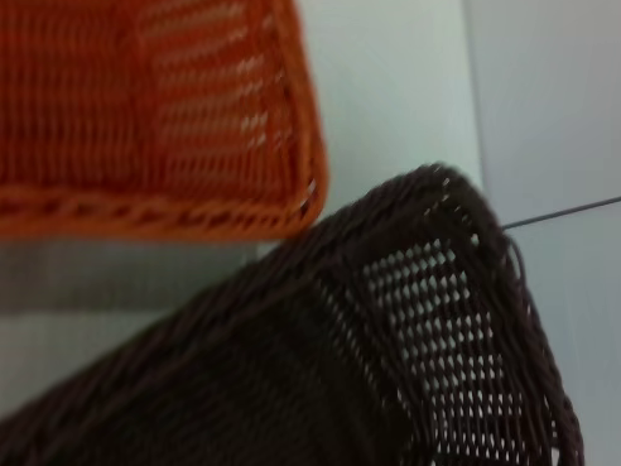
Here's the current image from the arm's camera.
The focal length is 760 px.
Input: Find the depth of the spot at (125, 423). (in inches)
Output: 13.0 inches.
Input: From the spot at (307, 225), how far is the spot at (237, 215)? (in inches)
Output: 1.4 inches.
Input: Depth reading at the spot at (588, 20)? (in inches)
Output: 23.2 inches.
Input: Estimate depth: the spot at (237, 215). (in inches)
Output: 11.4 inches.
